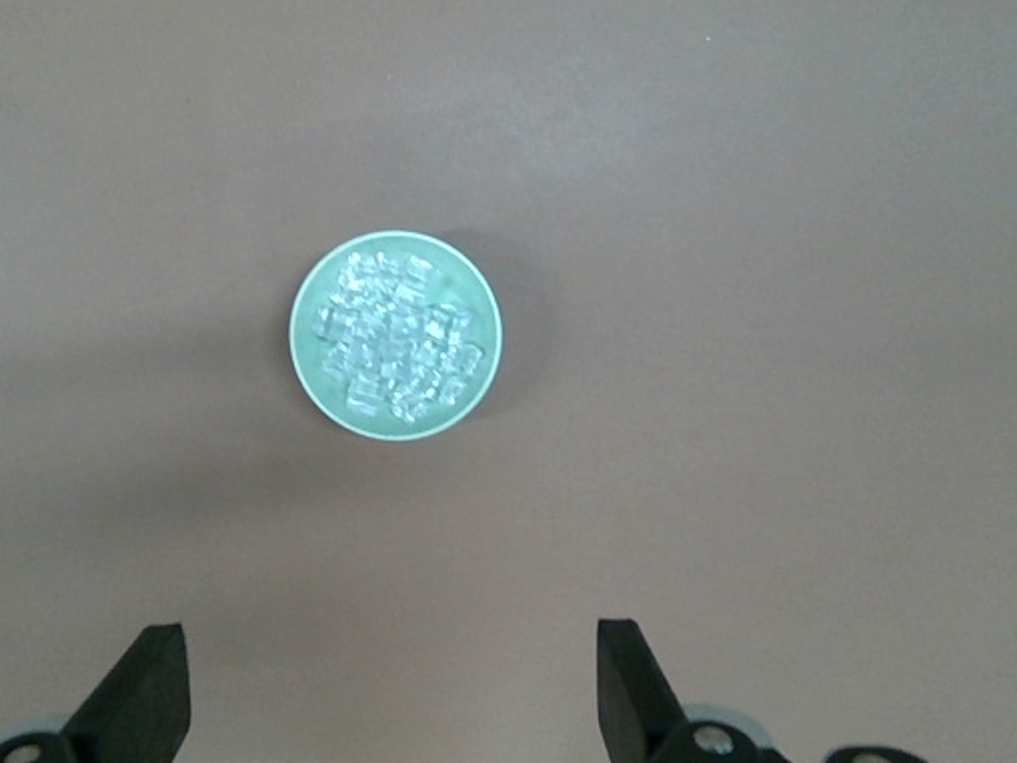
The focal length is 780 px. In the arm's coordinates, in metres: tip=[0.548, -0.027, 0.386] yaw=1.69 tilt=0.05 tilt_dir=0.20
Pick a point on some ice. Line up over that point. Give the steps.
Ice: at (395, 329)
Going straight down, the gripper lands at: (419, 357)
Error right in the picture: about -0.016 m
Error up in the picture: about 0.019 m
Picture right, in the arm's axes = (cos(yaw), sin(yaw)) = (cos(1.69), sin(1.69)) = (-0.119, 0.993)
Picture up, in the arm's axes = (-sin(yaw), cos(yaw)) = (-0.993, -0.119)
Move = error right * picture right + error up * picture up = -0.016 * (-0.119, 0.993) + 0.019 * (-0.993, -0.119) = (-0.017, -0.018) m
Target = tip + move = (0.548, -0.027) + (-0.017, -0.018) = (0.531, -0.045) m
Distance to move = sqrt((-0.017)^2 + (-0.018)^2) = 0.025 m
Lined up already (within 0.02 m)? 0.025 >= 0.02, so no
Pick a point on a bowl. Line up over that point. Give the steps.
Bowl: at (303, 347)
Going straight down, the gripper lands at: (419, 357)
Error right in the picture: about -0.074 m
Error up in the picture: about 0.011 m
Picture right, in the arm's axes = (cos(yaw), sin(yaw)) = (cos(1.69), sin(1.69)) = (-0.119, 0.993)
Picture up, in the arm's axes = (-sin(yaw), cos(yaw)) = (-0.993, -0.119)
Move = error right * picture right + error up * picture up = -0.074 * (-0.119, 0.993) + 0.011 * (-0.993, -0.119) = (-0.002, -0.075) m
Target = tip + move = (0.548, -0.027) + (-0.002, -0.075) = (0.546, -0.102) m
Distance to move = sqrt((-0.002)^2 + (-0.075)^2) = 0.075 m
Lined up already (within 0.02 m)? 0.075 >= 0.02, so no
